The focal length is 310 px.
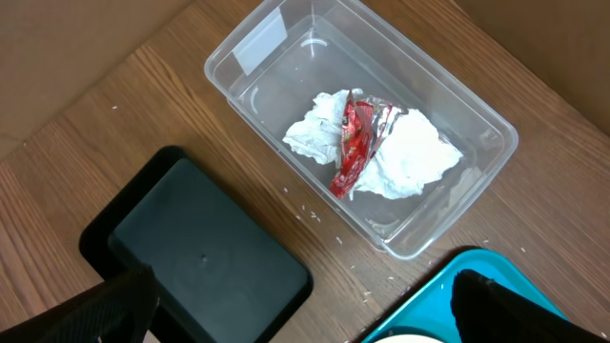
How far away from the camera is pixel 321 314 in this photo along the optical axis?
0.401m

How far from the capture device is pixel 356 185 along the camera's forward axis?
40.8cm

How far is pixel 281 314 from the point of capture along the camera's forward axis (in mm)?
402

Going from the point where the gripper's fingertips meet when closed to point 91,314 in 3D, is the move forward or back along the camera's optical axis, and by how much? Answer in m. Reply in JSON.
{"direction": "back", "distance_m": 0.028}

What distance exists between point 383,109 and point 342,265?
0.679 ft

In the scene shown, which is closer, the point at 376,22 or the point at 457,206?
the point at 457,206

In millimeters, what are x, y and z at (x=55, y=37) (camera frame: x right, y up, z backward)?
(-319, 172, -391)

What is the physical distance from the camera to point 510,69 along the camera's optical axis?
17.36 inches

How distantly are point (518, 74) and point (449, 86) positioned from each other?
0.182 meters

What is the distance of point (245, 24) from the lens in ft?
1.172

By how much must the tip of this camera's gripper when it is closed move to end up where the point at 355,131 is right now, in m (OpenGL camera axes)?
(0.063, 0.085, -0.291)

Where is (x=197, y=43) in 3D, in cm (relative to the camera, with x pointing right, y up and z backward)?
(-16.8, 20.0, -47.8)

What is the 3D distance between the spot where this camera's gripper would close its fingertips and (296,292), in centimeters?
33.4

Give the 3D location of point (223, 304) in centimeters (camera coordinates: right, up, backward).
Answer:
(-11.0, -17.5, -41.0)

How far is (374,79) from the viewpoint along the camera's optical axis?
446 millimetres

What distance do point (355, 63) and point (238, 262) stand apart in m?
0.327

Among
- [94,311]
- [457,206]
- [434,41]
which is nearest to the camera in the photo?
[94,311]

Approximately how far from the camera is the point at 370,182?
406 mm

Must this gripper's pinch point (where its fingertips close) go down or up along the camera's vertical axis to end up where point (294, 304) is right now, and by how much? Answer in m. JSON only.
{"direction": "down", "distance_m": 0.139}

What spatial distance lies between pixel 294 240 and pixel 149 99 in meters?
0.306

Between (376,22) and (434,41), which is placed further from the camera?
(434,41)

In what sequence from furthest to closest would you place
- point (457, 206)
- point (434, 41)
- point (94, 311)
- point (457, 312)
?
point (434, 41) → point (457, 206) → point (457, 312) → point (94, 311)

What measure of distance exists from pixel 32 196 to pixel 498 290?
0.592 metres

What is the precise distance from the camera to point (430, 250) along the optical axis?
1.332 ft

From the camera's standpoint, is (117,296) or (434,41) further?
(434,41)

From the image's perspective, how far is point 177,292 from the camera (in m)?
0.416

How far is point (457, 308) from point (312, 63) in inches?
16.47
